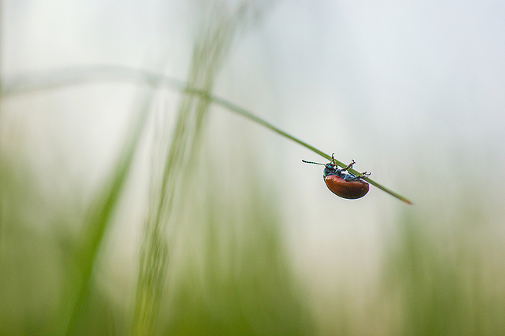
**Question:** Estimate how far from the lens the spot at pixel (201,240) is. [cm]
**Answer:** 12.5 cm.

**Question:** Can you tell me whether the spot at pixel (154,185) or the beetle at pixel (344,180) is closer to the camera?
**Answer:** The spot at pixel (154,185).

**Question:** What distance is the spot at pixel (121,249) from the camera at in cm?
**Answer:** 12.6 cm.

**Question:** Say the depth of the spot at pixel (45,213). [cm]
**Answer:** 12.3 cm.

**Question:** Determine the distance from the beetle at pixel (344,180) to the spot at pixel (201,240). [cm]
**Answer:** 4.6 cm.

